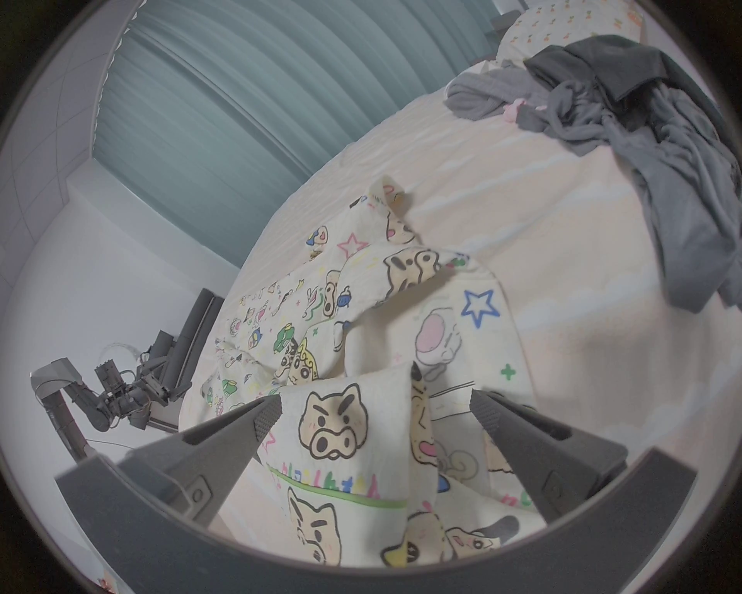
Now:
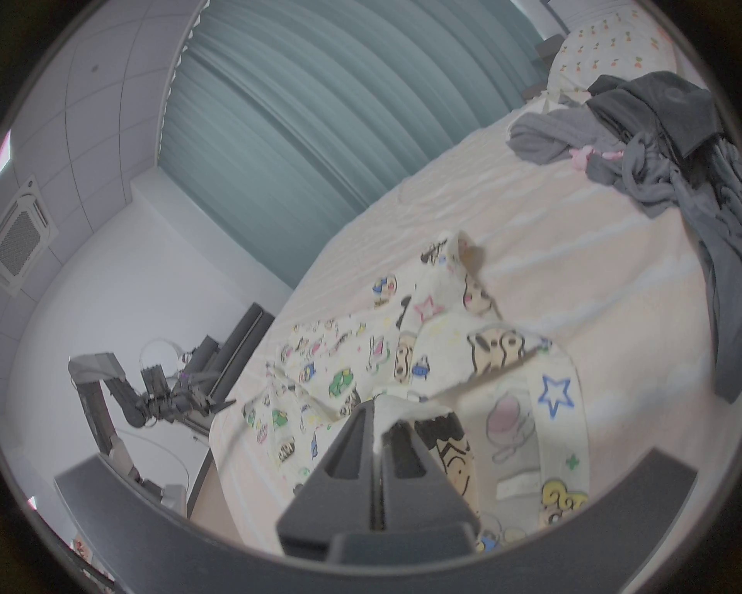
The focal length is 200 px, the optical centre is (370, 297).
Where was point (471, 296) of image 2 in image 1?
[394, 231]
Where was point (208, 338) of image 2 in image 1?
[161, 333]
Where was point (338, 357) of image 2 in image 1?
[280, 316]
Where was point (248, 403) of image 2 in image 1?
[205, 384]
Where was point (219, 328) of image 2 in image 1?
[172, 322]
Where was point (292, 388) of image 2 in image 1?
[239, 357]
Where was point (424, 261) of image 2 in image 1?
[352, 207]
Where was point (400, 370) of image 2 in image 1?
[328, 307]
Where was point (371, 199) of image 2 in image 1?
[316, 168]
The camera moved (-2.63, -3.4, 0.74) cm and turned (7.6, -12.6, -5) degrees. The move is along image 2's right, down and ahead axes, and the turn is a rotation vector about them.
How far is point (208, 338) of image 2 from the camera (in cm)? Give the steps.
In image 1: (161, 333)
Lens distortion: too large to triangulate
Depth by eye ≈ 175.0 cm
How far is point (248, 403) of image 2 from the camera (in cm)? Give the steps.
In image 1: (205, 384)
Lens distortion: too large to triangulate
Depth by eye ≈ 41.8 cm
